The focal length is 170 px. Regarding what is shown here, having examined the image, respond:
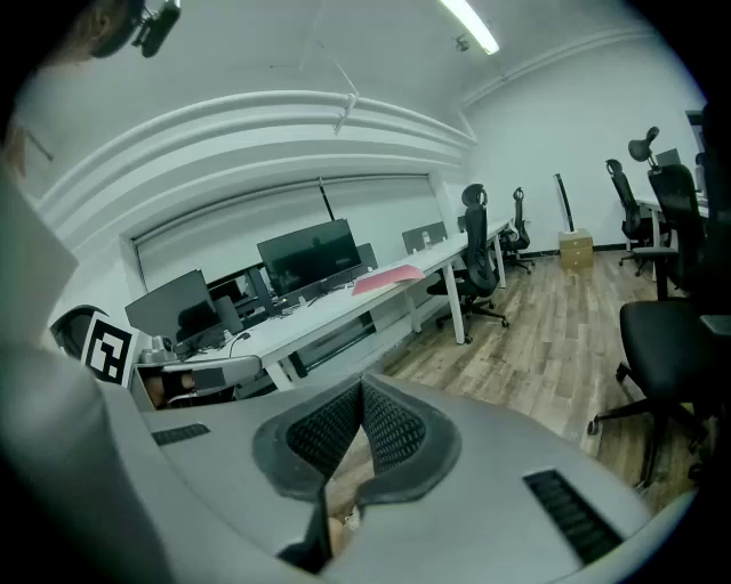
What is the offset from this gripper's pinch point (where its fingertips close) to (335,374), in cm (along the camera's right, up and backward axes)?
(-25.4, -72.8, -132.8)

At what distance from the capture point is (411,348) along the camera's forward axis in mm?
1492

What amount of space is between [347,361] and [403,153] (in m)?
2.47

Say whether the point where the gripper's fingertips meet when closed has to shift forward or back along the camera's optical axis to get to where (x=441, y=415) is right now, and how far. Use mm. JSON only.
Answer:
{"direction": "back", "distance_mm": 47}

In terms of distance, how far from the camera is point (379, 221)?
1.84 m

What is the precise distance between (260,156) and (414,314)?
1.96 m

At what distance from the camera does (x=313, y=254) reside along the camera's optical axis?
1073mm

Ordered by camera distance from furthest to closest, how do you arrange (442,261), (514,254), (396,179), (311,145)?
(514,254) > (396,179) > (311,145) > (442,261)

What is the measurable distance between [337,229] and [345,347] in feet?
3.82

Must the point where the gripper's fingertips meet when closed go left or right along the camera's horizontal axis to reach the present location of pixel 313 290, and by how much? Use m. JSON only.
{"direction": "left", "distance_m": 0.353}

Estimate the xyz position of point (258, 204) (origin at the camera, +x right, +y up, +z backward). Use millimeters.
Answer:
(-912, 719, -1268)

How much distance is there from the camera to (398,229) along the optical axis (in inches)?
77.37

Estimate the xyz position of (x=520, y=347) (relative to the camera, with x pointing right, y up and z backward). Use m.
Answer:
(1.112, -0.426, -0.944)

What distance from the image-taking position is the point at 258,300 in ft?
4.07

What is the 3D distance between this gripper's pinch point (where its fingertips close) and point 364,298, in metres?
0.66

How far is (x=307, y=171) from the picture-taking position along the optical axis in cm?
131.6

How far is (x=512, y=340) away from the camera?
3.419 ft

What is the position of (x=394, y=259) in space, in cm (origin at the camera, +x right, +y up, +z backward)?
(34.4, 32.3, -192.7)

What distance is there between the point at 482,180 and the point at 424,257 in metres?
2.44

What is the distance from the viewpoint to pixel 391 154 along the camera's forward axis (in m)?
1.75

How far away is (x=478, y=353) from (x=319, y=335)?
3.793ft

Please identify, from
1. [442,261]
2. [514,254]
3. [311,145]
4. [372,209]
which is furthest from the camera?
[514,254]

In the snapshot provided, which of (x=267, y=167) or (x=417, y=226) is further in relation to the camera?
(x=417, y=226)

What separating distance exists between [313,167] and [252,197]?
1.931 feet

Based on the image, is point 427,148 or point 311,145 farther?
point 427,148

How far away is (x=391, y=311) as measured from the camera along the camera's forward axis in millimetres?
1884

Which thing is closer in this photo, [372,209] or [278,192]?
[278,192]
